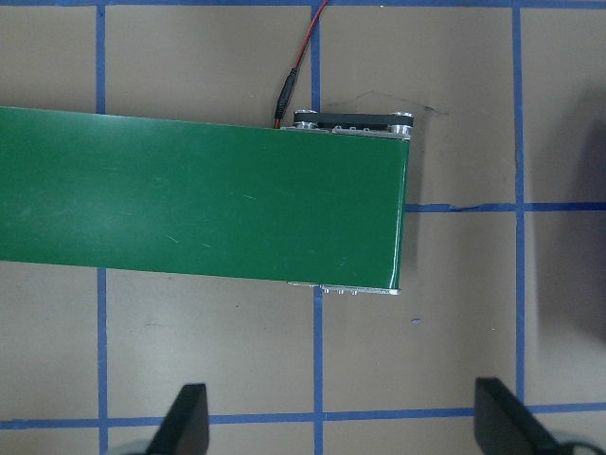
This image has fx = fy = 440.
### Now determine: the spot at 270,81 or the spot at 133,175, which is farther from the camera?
the spot at 270,81

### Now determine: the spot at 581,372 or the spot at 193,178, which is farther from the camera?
the spot at 581,372

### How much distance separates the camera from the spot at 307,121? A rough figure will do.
46 cm

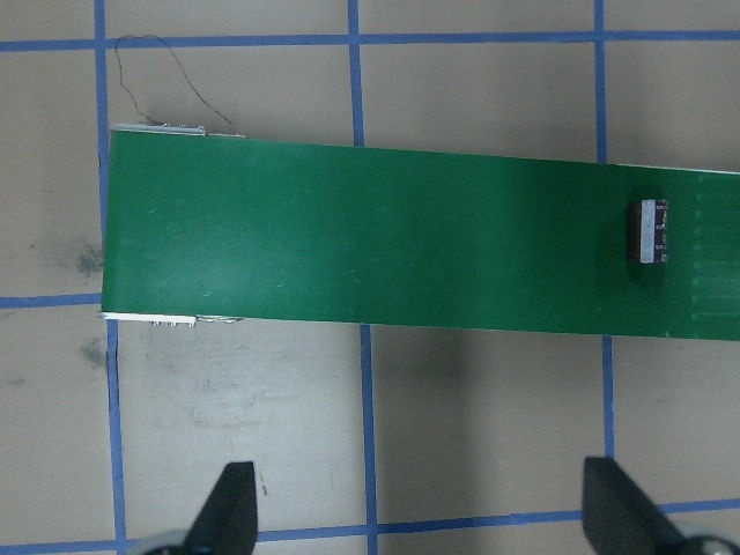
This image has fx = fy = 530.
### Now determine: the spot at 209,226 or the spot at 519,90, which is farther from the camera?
the spot at 519,90

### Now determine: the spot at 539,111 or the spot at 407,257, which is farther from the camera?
the spot at 539,111

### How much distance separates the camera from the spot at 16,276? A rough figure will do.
51 cm

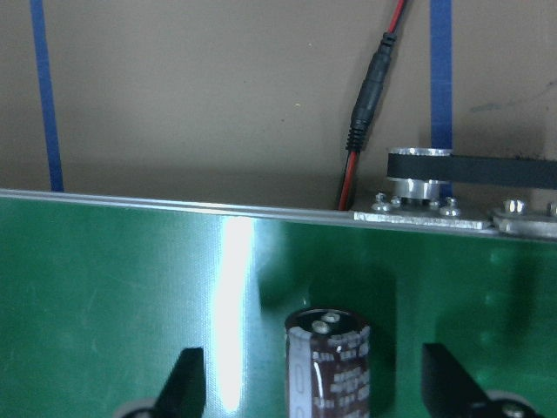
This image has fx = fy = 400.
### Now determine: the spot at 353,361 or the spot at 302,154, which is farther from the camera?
the spot at 302,154

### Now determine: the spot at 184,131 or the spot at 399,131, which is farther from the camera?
the spot at 184,131

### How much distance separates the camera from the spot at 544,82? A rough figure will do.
19 cm

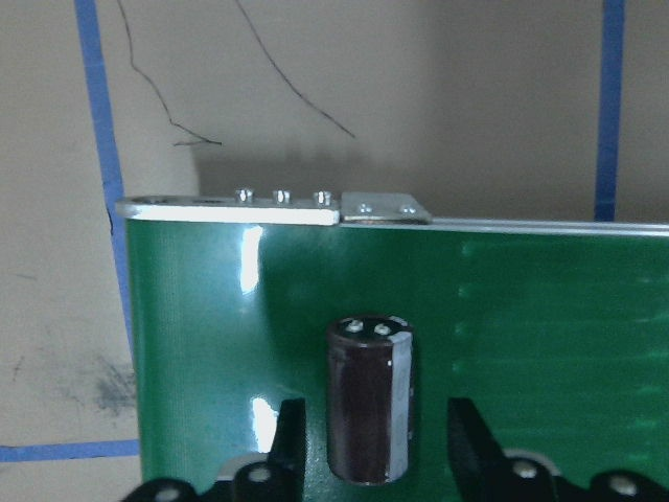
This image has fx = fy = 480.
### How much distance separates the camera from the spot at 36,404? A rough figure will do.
27 cm

